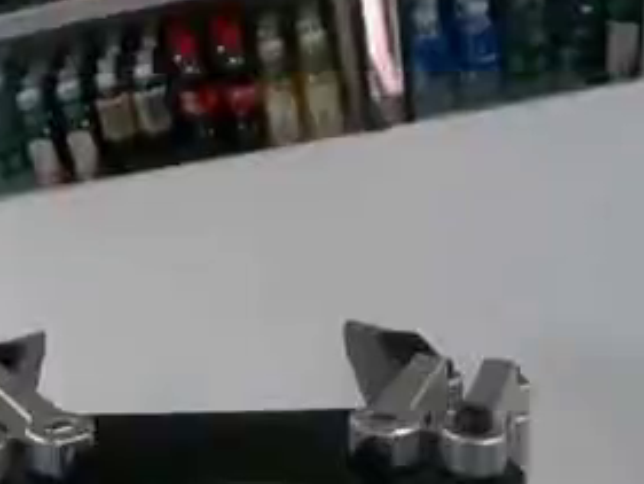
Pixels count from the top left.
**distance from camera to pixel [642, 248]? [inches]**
Approx. 15.6 inches

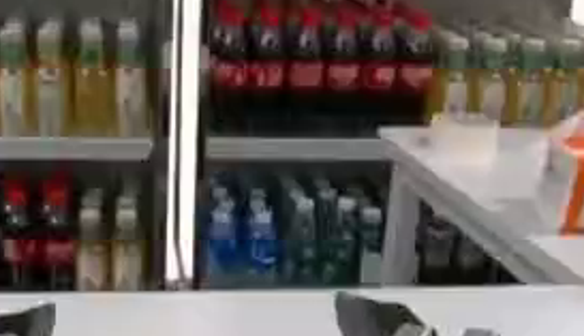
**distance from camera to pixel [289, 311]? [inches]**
Approx. 22.4 inches

